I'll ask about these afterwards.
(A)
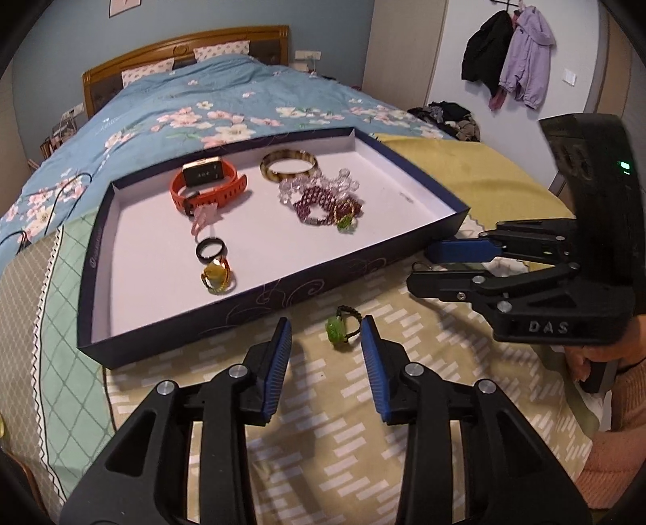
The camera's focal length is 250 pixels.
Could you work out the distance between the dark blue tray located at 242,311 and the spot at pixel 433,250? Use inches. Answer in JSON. {"answer_in": 5.6}
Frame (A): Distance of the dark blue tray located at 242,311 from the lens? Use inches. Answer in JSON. {"answer_in": 4.9}
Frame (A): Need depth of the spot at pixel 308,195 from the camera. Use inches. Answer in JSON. {"answer_in": 8.1}
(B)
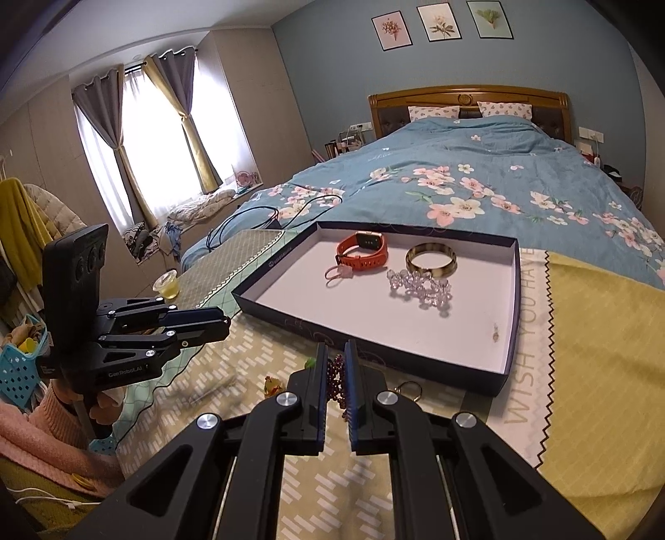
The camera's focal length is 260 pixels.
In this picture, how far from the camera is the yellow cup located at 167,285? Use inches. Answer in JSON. {"answer_in": 15.3}
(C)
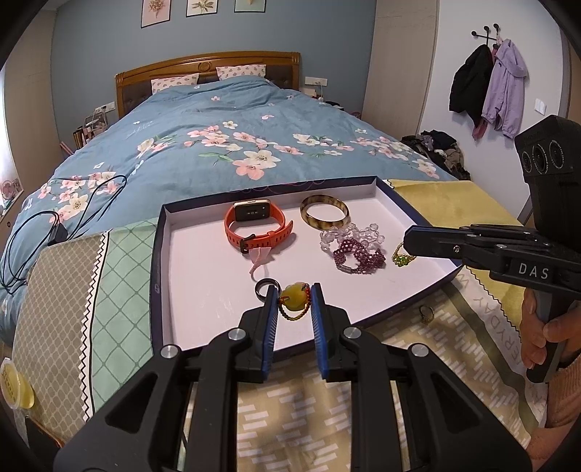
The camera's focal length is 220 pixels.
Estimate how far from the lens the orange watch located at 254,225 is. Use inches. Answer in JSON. {"answer_in": 9.9}
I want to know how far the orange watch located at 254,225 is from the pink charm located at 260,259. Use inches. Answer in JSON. {"answer_in": 2.1}
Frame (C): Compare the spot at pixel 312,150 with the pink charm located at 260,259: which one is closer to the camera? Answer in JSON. {"answer": "pink charm located at 260,259"}
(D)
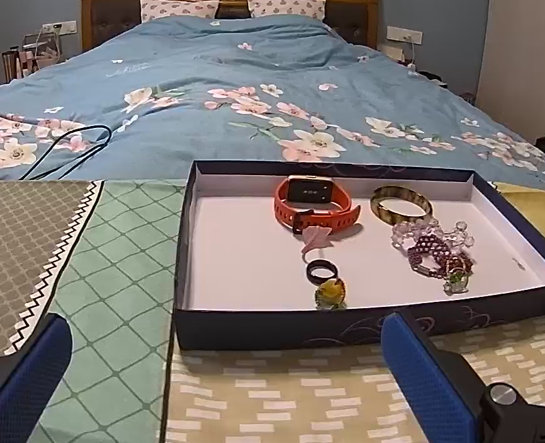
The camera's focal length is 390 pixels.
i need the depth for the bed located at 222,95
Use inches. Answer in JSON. {"answer_in": 31.1}
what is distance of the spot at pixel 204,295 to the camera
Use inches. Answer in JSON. {"answer_in": 9.5}
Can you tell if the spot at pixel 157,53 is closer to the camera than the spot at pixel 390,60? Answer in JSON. {"answer": true}
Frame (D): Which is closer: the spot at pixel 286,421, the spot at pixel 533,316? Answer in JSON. {"answer": "spot at pixel 286,421"}
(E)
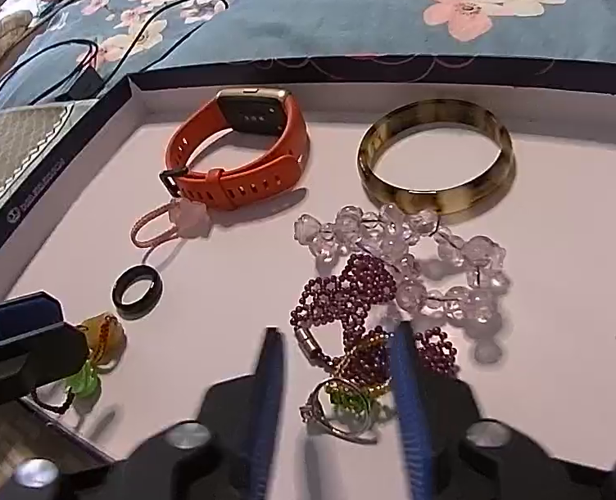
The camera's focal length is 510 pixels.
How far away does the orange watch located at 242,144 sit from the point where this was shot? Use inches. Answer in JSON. {"answer_in": 9.5}
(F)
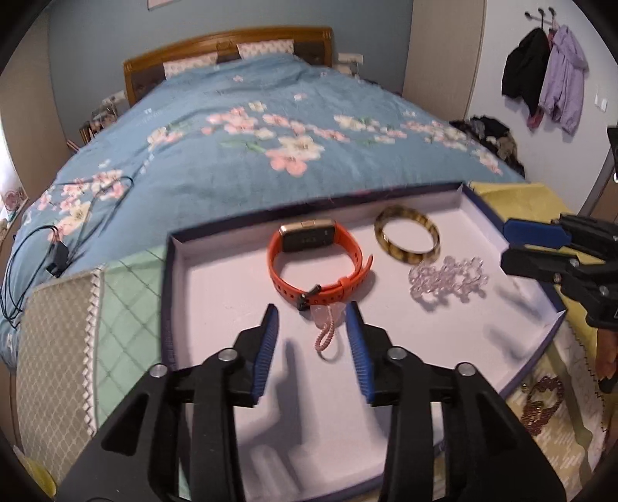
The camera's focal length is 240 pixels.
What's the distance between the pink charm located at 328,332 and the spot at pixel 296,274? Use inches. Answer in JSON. {"answer_in": 1.9}
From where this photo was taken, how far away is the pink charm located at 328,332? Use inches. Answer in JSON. {"answer_in": 5.6}
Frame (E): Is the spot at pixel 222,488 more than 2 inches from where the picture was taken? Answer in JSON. {"answer": true}
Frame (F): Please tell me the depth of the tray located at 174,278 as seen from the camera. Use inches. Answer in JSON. {"answer_in": 5.8}
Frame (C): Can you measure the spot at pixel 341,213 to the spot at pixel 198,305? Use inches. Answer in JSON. {"answer_in": 8.0}
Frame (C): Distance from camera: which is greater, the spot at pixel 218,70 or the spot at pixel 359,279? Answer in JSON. {"answer": "spot at pixel 218,70"}
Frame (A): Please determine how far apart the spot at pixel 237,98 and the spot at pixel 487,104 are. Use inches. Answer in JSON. {"answer_in": 60.4}
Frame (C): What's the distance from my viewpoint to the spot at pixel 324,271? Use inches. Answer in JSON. {"answer_in": 8.4}
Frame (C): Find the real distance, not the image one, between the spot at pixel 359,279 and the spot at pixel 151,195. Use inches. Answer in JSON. {"answer_in": 16.0}
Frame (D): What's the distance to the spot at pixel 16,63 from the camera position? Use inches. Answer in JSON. {"answer_in": 71.9}
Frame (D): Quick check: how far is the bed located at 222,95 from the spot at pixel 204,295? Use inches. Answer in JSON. {"answer_in": 25.0}
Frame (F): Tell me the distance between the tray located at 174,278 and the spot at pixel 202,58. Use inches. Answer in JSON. {"answer_in": 76.1}
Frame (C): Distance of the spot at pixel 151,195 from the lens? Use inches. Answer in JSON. {"answer_in": 14.9}
